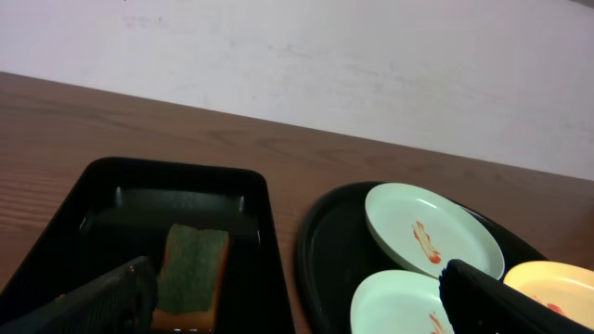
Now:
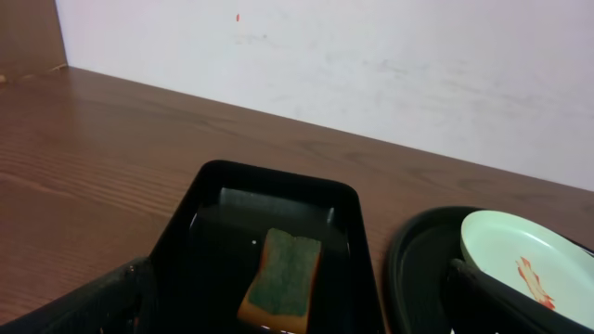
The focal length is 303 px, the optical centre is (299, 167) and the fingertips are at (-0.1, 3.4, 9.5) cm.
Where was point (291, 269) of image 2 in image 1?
[196, 264]
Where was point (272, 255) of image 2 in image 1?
[174, 252]
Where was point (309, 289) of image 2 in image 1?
[215, 282]
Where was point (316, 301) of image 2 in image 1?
[226, 293]
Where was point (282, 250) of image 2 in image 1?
[185, 245]
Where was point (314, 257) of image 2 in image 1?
[220, 248]
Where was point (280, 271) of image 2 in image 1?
[184, 267]
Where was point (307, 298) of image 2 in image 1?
[213, 291]
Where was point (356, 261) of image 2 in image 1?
[266, 246]
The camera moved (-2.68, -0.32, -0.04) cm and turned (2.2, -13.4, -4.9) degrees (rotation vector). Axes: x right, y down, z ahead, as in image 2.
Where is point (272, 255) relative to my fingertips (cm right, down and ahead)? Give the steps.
In image 1: (174, 252)
Lens distortion: small
With the camera's turn undone = (174, 252) rotated by (-2.2, 13.4, 4.9) degrees = (243, 251)
Shift in x = 243 − 272 = -29 px
Pixels from centre = 243 − 299 = -56 px
Depth = (focal length × move right − pixels from centre × move ahead) / shift = (303 × (-2.68) − (-56) × (-0.04)) / (-29) = (-812.04 − 2.24) / (-29) = -814.28 / (-29) = 28.1 cm
Right of the camera = (x − centre x) × depth / focal length = (272 − 299) × 28.1 / 303 = -2.5 cm
Down from the camera = (y − centre y) × depth / focal length = (255 − 167) × 28.1 / 303 = 8.2 cm
Offset = (right, down, depth) − fingertips = (-2.5, 8.2, 28.1) − (-0.1, 3.4, 9.5) = (-2.4, 4.8, 18.6) cm
Between the fingers? no
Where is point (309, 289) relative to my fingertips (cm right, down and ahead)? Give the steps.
In image 1: (215, 282)
Lens distortion: small
With the camera's turn undone = (215, 282) rotated by (-2.2, 13.4, 4.9) degrees = (278, 286)
Shift in x = 278 − 309 = -31 px
Pixels from centre = 278 − 299 = -21 px
Depth = (focal length × move right − pixels from centre × move ahead) / shift = (303 × (-2.68) − (-21) × (-0.04)) / (-31) = (-812.04 − 0.84) / (-31) = -812.88 / (-31) = 26.2 cm
Right of the camera = (x − centre x) × depth / focal length = (309 − 299) × 26.2 / 303 = 0.9 cm
Down from the camera = (y − centre y) × depth / focal length = (289 − 167) × 26.2 / 303 = 10.5 cm
Offset = (right, down, depth) − fingertips = (0.9, 10.5, 26.2) − (-0.1, 3.4, 9.5) = (1.0, 7.1, 16.7) cm
Between the fingers? no
